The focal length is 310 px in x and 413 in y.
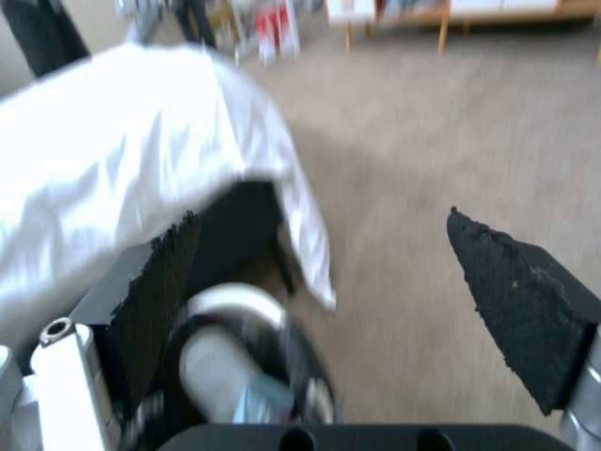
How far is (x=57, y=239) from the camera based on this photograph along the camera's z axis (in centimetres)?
53.9

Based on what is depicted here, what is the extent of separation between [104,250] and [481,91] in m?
1.29

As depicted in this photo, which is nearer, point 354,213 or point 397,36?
point 354,213

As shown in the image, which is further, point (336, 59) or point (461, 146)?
point (336, 59)

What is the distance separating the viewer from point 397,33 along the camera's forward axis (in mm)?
1806

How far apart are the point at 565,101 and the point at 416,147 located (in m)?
0.47

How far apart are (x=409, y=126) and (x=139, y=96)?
93.6cm

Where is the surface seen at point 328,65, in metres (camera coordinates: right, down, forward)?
(0.161, -0.725, 1.849)

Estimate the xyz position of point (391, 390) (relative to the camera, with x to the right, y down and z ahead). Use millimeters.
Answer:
(181, 250, 614)

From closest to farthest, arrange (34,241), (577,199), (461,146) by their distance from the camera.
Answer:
(34,241) → (577,199) → (461,146)

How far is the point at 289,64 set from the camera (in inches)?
82.35

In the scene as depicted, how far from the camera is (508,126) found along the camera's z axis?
3.259 feet

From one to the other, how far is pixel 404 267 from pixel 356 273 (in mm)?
122

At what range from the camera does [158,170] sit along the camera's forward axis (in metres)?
0.60

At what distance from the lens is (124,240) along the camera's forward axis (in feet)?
1.96

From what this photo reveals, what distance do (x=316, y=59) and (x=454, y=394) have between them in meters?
1.77

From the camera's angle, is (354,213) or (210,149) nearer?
(210,149)

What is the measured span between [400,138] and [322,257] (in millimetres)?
548

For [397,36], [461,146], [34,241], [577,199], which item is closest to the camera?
[34,241]

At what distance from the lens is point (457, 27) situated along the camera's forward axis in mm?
1594

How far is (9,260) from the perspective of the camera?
0.50 metres

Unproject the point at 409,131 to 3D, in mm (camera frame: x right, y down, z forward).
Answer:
(406, -265, 1150)

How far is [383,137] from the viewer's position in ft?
3.86
